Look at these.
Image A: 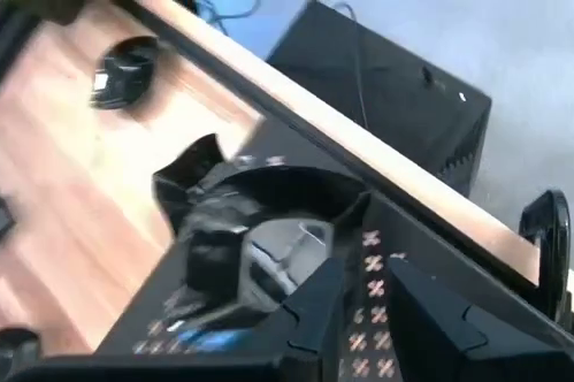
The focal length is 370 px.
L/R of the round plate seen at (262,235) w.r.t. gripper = left
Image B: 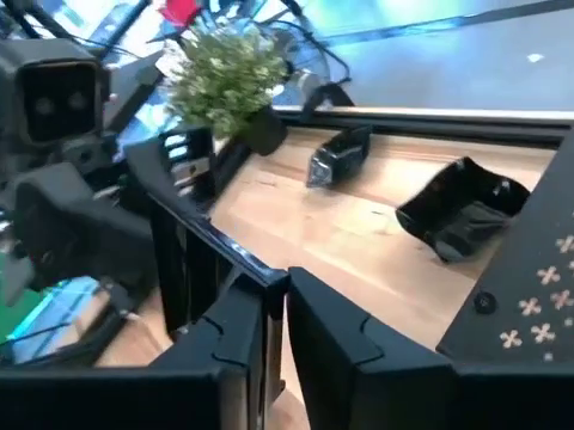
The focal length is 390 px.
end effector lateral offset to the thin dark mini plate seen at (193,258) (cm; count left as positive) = 2.7
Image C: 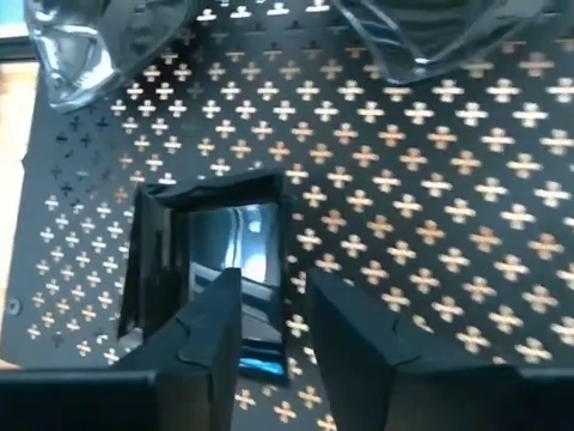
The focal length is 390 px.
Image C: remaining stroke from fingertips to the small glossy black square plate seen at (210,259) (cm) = 3.5
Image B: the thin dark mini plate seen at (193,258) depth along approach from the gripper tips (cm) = 2.1
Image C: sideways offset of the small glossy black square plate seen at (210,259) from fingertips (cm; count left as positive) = 2.3
